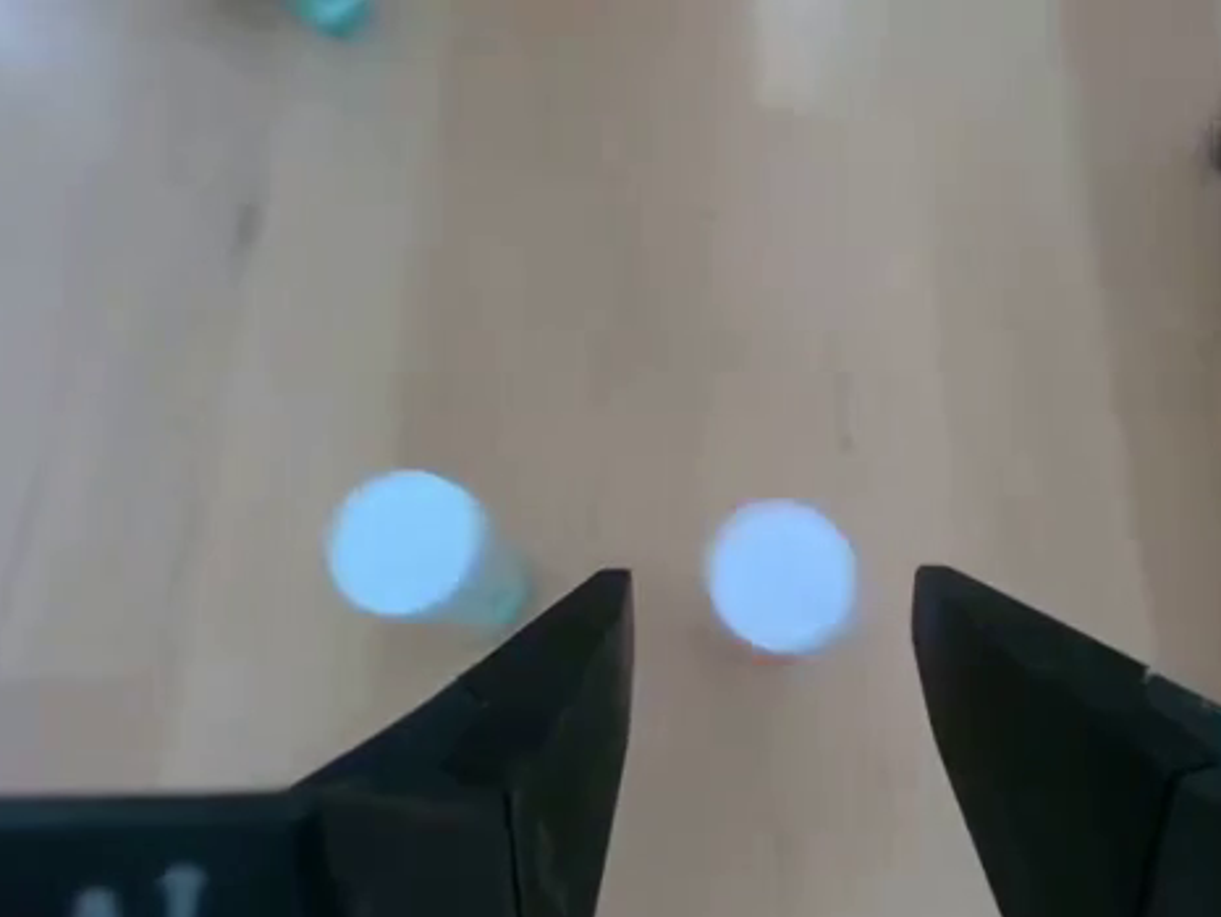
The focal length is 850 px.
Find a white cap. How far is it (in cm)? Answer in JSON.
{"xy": [782, 556], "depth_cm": 14.8}
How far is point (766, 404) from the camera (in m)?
0.221
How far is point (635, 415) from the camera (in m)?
0.221
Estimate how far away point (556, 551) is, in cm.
21.0
